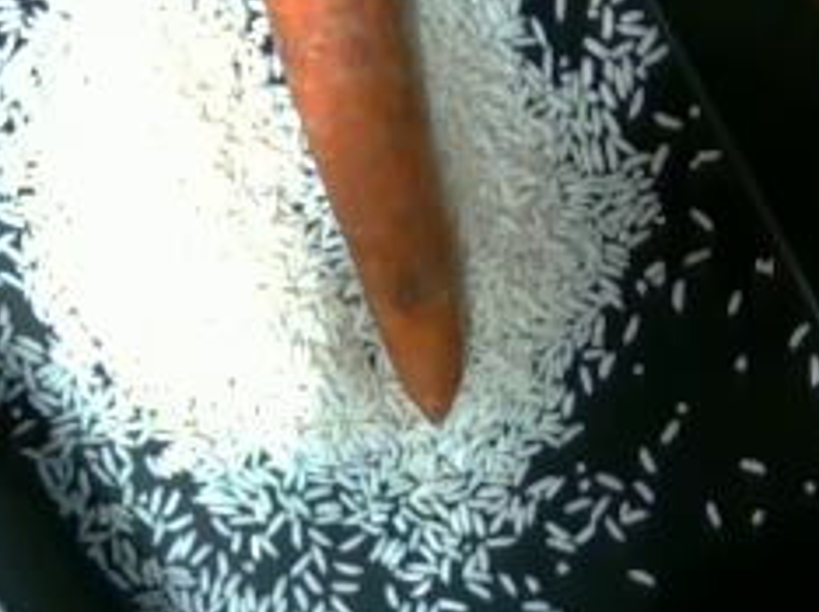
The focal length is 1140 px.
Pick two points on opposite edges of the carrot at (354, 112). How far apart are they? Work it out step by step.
True size ~ 2.5 cm
Opposite edges: (306, 125), (425, 95)
Apparent size = sqrt((425 - 306)**2 + (125 - 95)**2) = 123 px
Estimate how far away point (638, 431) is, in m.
0.254
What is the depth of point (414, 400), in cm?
24.0
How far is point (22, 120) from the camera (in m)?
0.234
